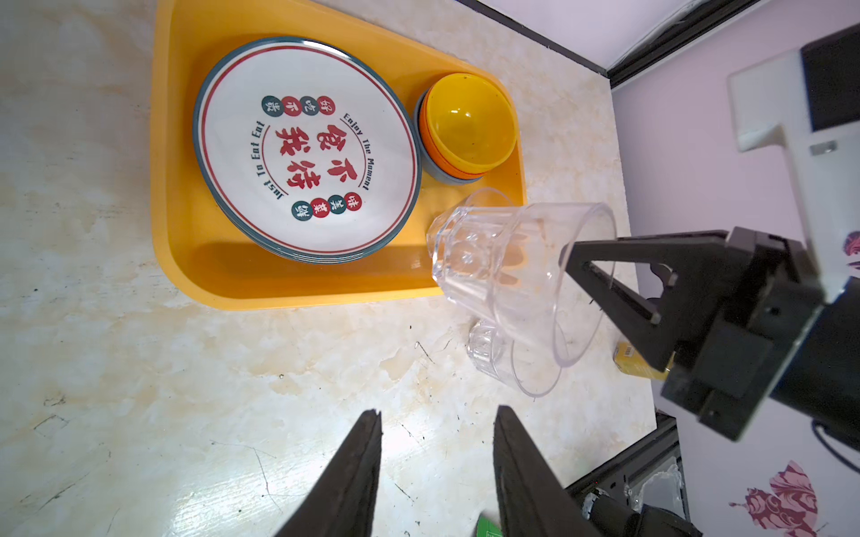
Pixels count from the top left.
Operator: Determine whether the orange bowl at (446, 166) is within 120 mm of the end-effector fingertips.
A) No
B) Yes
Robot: A)
